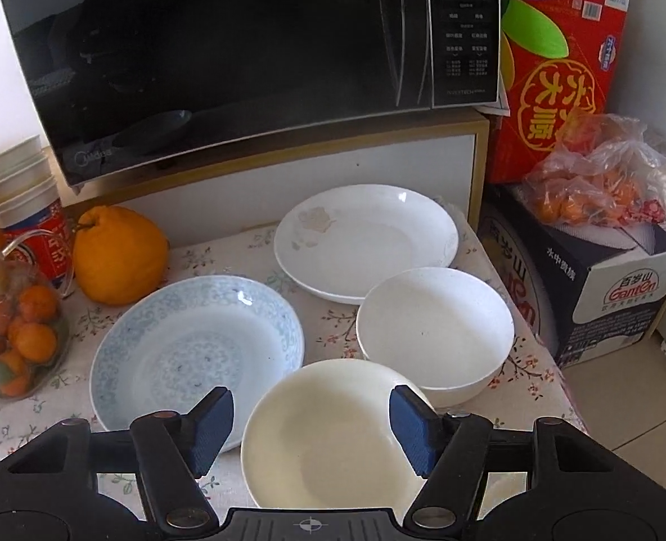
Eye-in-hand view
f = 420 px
- distance camera pixel 513,417
A rough figure will do. Answer in a sentence.
- The depth at pixel 513,417 is 265 mm.
- distance camera pixel 261,164
A rough figure will do. Answer in a sentence.
- The depth at pixel 261,164 is 439 mm.
- distance camera pixel 246,271
A rough figure will do. Answer in a sentence.
- The depth at pixel 246,271 is 409 mm.
- distance camera pixel 165,339
A rough figure will do. Answer in a sentence.
- The depth at pixel 165,339 is 346 mm.
- distance camera pixel 322,149
A rough figure will do. Answer in a sentence.
- The depth at pixel 322,149 is 441 mm.
- distance camera pixel 538,187
A rough figure will do. Answer in a sentence.
- The depth at pixel 538,187 is 568 mm.
